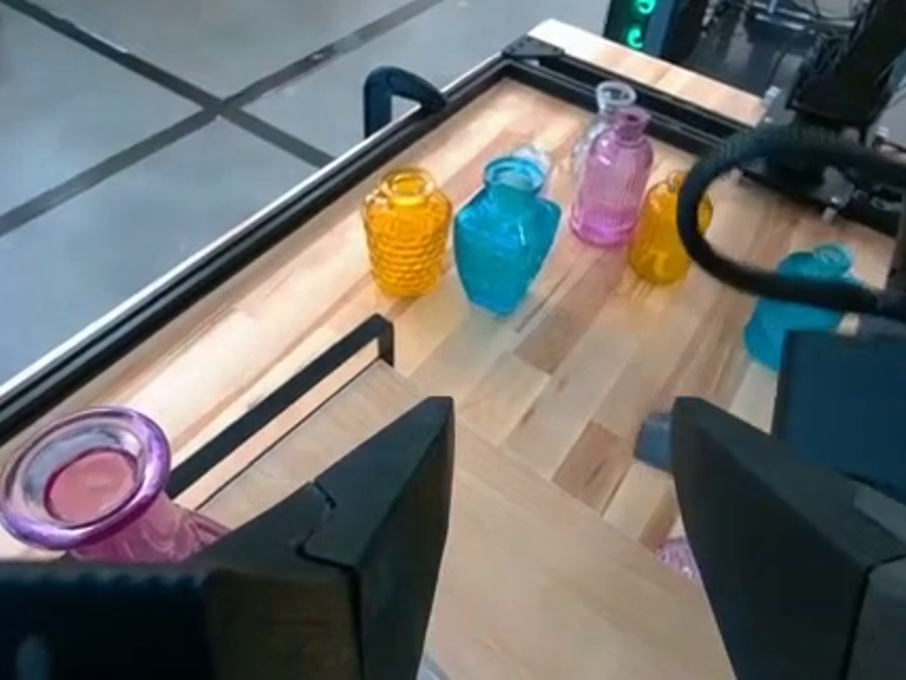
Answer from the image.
Sweeping your eyes across the image from left to right, which do you reach first, the pink vase near (85, 505) or the small teal vase near (509, 219)? Return JSON.
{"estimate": "the pink vase"}
When swapping the small teal vase near (509, 219) and the pink vase near (85, 505), which object travels toward the left of the frame: the pink vase near (85, 505) or the small teal vase near (509, 219)? Return JSON.
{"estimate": "the small teal vase"}
In OpenGL-style texture coordinates with v = 0 at the bottom of the image, which has the smaller v, the small teal vase near (509, 219) or the pink vase near (85, 505)? Return JSON.
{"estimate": "the pink vase"}
On which side of the amber vase near (405, 215), right or left as the camera sees it, should a brace go so it doesn't tip when the gripper pulls it sideways? Return JSON.
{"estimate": "right"}
Would it be incorrect to say the small teal vase near (509, 219) sits farther from the lens than the pink vase near (85, 505)? Return JSON.
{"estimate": "no"}
